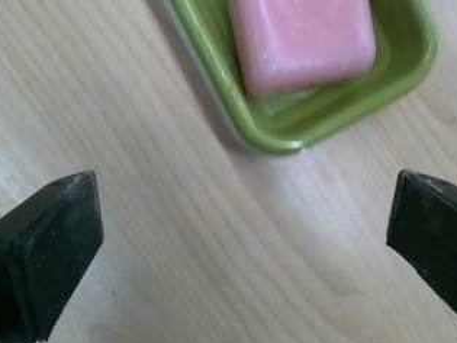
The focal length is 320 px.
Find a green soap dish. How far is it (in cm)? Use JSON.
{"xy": [314, 114], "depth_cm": 13.2}
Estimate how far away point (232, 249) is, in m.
0.16
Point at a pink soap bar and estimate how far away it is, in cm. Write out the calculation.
Pixel: (305, 39)
Opposite edges: (238, 49), (372, 26)
Size in pixels = sqrt((372 - 238)^2 + (49 - 26)^2) = 136 px
True size: about 5.4 cm
Depth = focal length * true size / size in pixels = 320 * 5.4 / 136 = 12.7 cm
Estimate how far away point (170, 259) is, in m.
0.16
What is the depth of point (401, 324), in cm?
17.4
